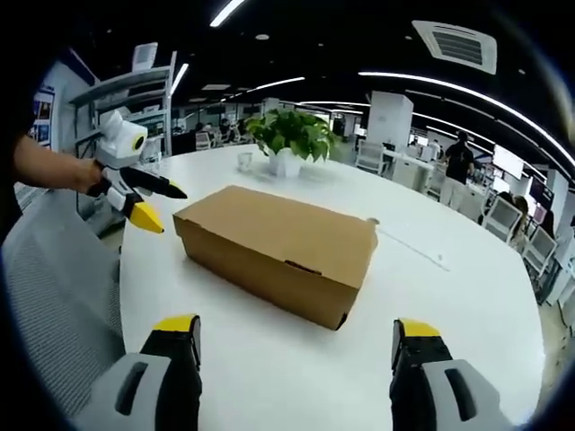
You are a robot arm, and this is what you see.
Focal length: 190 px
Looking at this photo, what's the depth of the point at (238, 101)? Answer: 536.1cm
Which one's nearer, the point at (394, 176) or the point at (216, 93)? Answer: The point at (394, 176)
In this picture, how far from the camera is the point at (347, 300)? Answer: 18.2cm
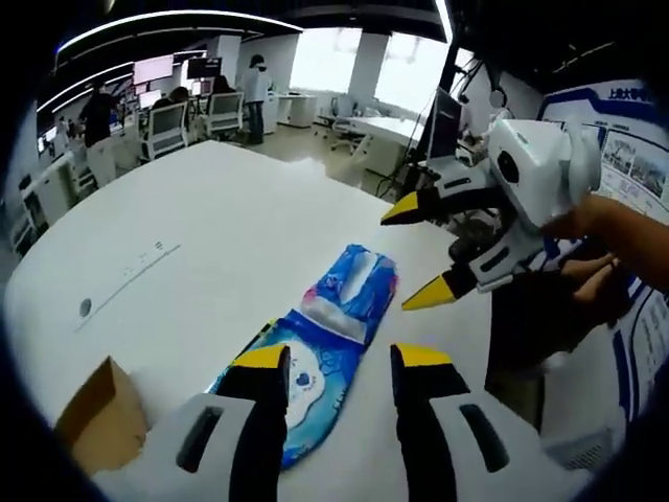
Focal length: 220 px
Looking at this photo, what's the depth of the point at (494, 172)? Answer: 13.9cm
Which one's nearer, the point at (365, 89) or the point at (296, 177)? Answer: The point at (296, 177)
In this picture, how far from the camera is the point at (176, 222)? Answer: 37.1cm
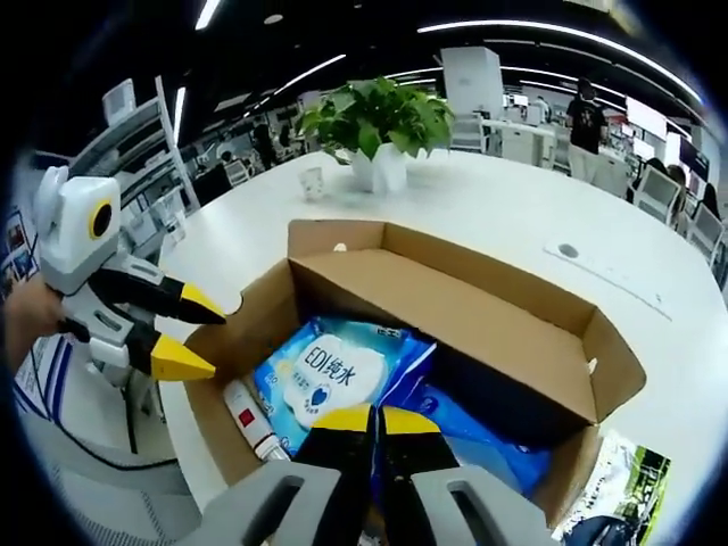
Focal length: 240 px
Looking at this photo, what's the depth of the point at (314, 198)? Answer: 61.4cm
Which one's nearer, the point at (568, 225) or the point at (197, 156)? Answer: The point at (568, 225)
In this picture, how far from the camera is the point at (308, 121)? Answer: 43.4cm
